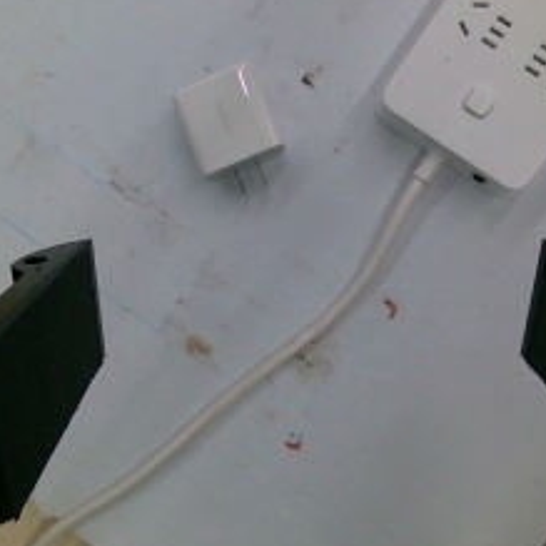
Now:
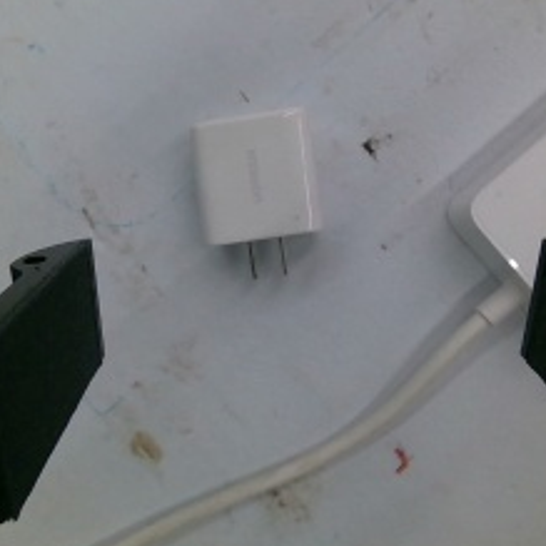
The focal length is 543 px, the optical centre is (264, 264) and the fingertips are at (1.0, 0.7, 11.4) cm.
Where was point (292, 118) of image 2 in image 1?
[241, 70]
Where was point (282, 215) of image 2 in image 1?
[251, 140]
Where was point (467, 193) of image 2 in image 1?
[382, 92]
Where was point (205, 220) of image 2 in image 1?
[199, 164]
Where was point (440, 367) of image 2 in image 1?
[397, 225]
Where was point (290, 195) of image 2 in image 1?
[253, 125]
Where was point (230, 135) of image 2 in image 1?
[201, 96]
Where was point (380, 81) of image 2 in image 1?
[302, 30]
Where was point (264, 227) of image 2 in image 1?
[240, 154]
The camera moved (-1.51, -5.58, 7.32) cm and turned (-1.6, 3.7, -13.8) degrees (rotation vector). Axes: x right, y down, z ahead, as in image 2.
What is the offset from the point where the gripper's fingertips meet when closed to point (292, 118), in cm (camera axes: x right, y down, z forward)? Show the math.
In image 1: (241, 70)
Lens distortion: small
Corrected for the turn = (241, 70) rotated by (1.6, -3.7, 13.8) degrees = (255, 48)
Shift in y = 48 - 118 = -70 px
Pixels from centre = 48 - 264 = -216 px
Depth = (focal length * move down - pixels from centre * move ahead) / shift = (543 * (-5.58) - (-216) * 7.32) / (-70) = (-3029.94 - (-1581.12)) / (-70) = -1448.82 / (-70) = 20.7 cm
Right of the camera = (x - centre x) * depth / focal length = (292 - 264) * 20.7 / 543 = 1.1 cm
Down from the camera = (y - centre y) * depth / focal length = (118 - 264) * 20.7 / 543 = -5.6 cm
From the fingertips = (right, down, depth) - fingertips = (1.1, -5.6, 20.7) - (1.0, 0.7, 11.4) = (0.1, -6.3, 9.3) cm
Would closing now pinch that exact spot? no
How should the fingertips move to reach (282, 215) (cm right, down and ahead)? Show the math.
In image 1: (251, 140)
Lens distortion: small
Corrected for the turn = (251, 140) rotated by (1.6, -3.7, 13.8) degrees = (248, 120)
Shift in y = 120 - 215 = -95 px
Pixels from centre = 120 - 264 = -144 px
Depth = (focal length * move down - pixels from centre * move ahead) / shift = (543 * (-5.58) - (-144) * 7.32) / (-95) = (-3029.94 - (-1054.08)) / (-95) = -1975.86 / (-95) = 20.8 cm
Right of the camera = (x - centre x) * depth / focal length = (282 - 264) * 20.8 / 543 = 0.7 cm
Down from the camera = (y - centre y) * depth / focal length = (215 - 264) * 20.8 / 543 = -1.9 cm
From the fingertips = (right, down, depth) - fingertips = (0.7, -1.9, 20.8) - (1.0, 0.7, 11.4) = (-0.3, -2.6, 9.4) cm
Would closing now pinch that exact spot? no
